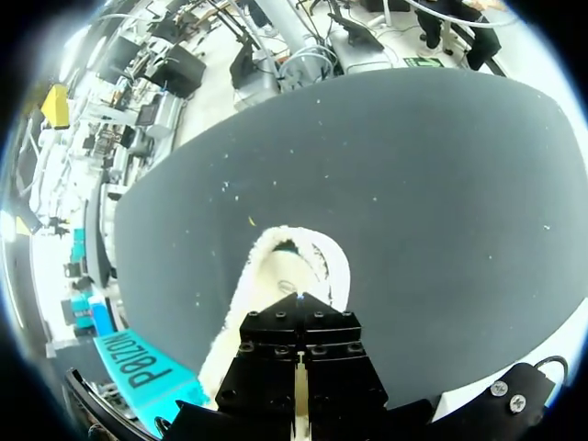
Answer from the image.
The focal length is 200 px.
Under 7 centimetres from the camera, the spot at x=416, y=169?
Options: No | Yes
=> No
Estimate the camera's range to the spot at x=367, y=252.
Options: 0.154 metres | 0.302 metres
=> 0.154 metres
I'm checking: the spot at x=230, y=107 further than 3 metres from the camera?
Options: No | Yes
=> No
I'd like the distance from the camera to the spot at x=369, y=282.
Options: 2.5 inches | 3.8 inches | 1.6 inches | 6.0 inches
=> 6.0 inches
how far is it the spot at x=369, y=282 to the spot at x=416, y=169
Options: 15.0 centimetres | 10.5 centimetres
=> 10.5 centimetres
